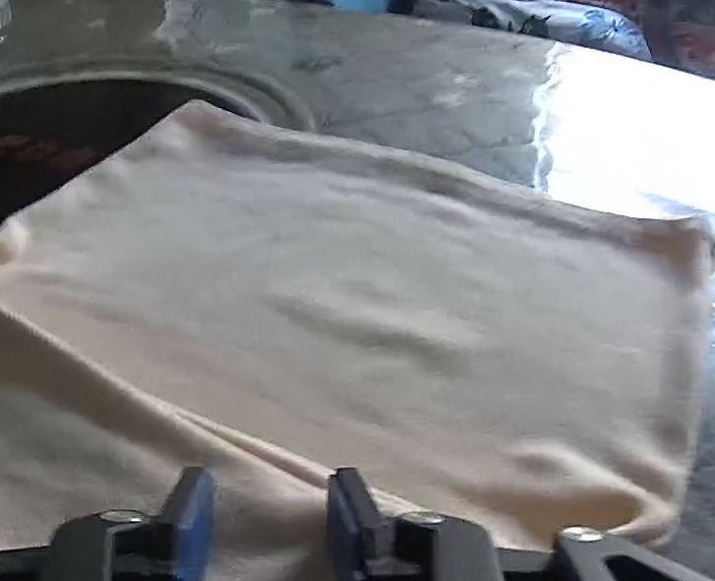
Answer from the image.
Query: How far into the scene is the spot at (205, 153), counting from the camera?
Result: 35.3 cm.
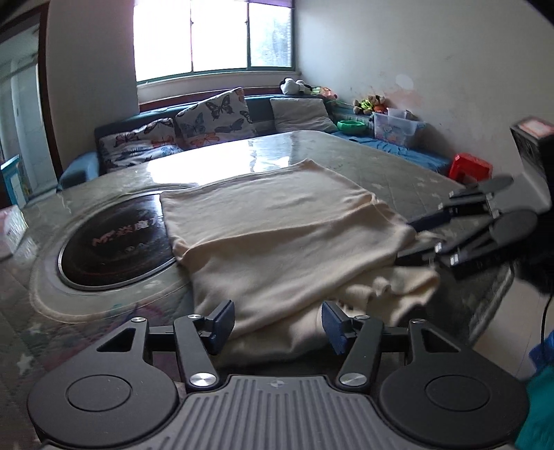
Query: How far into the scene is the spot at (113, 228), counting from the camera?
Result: 31.3 cm.
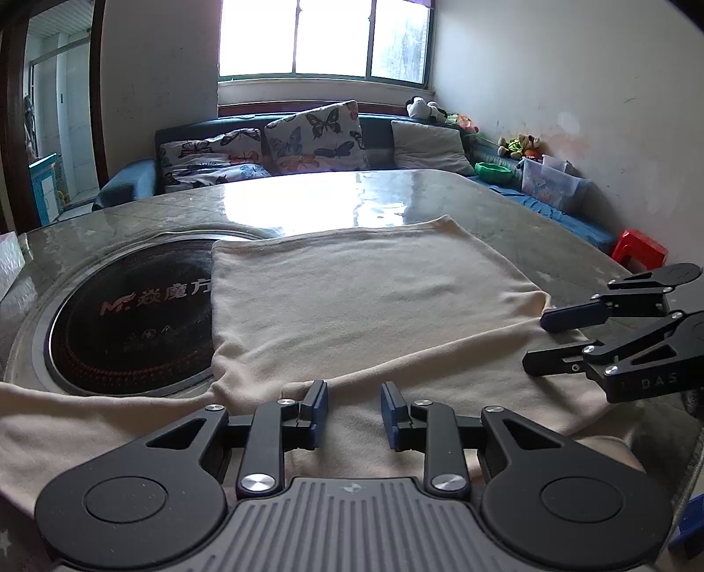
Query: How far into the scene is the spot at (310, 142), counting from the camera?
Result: 174.4 cm.
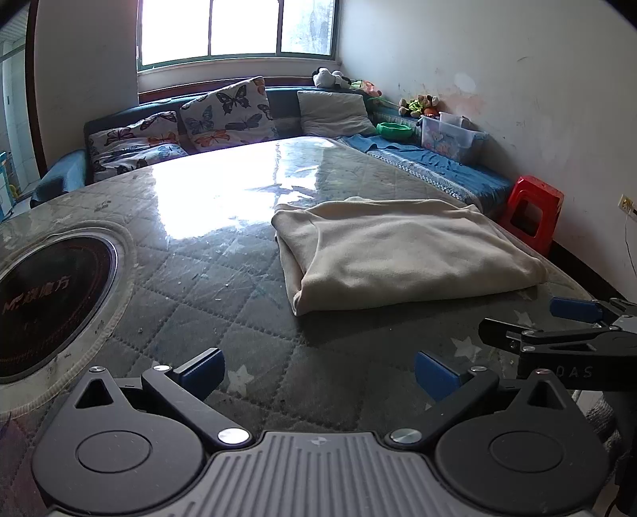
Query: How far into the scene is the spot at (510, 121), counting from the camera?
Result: 143.5 cm.
